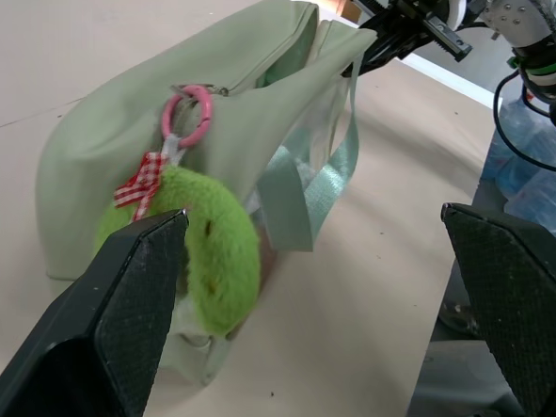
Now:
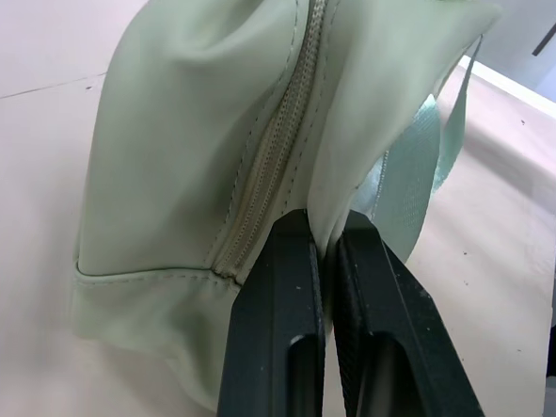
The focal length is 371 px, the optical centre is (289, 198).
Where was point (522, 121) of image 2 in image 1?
[455, 113]
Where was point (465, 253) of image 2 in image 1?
[381, 233]
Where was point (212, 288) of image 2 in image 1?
hidden
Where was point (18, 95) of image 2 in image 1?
[3, 129]
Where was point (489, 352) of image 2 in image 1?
[390, 308]
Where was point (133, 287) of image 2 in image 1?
hidden
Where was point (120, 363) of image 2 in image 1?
hidden
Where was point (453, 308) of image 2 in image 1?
[365, 276]
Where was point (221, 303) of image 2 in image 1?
hidden
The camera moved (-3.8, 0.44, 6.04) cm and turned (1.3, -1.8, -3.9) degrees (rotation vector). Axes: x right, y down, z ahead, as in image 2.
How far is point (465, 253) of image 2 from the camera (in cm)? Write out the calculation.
Match in image 1: (381, 233)
Lens distortion: small
Without the rotation = (381, 233) rotated by (-1.3, 1.8, 3.9) degrees = (391, 248)
Shift in x = 391 − 465 = -74 px
Pixels from centre = 391 − 289 = 102 px
Depth = (focal length × move right − pixels from centre × move ahead) ÷ shift = (371 × (-3.8) − 102 × 6.04) ÷ (-74) = (-1409.8 − 616.08) ÷ (-74) = -2025.88 ÷ (-74) = 27.4 cm
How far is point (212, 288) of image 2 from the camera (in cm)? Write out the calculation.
Match in image 1: hidden, so can't triangulate
Estimated depth ≈ 11.5 cm
